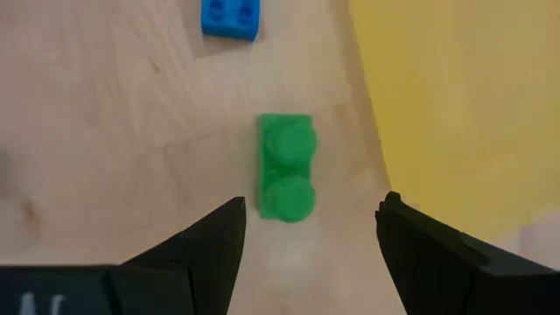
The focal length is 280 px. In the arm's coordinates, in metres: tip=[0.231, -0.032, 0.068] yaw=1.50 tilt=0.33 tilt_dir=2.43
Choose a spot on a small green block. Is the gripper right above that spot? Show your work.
Small green block: at (285, 166)
Spot straight below the gripper: (285, 186)
Error right in the image ≈ 0.002 m
Error up in the image ≈ 0.009 m
Image right, in the arm's axes = (cos(yaw), sin(yaw)) = (cos(1.50), sin(1.50)) = (0.071, 0.997)
Image up, in the arm's axes = (-sin(yaw), cos(yaw)) = (-0.997, 0.071)
Move = error right * image right + error up * image up = 0.002 * (0.071, 0.997) + 0.009 * (-0.997, 0.071) = (-0.009, 0.003) m
Goal = tip + move = (0.231, -0.032) + (-0.009, 0.003) = (0.222, -0.029) m
Length of the move = sqrt((-0.009)^2 + 0.003^2) = 0.009 m
Lined up (within 0.02 m)? 0.009 < 0.02, so yes
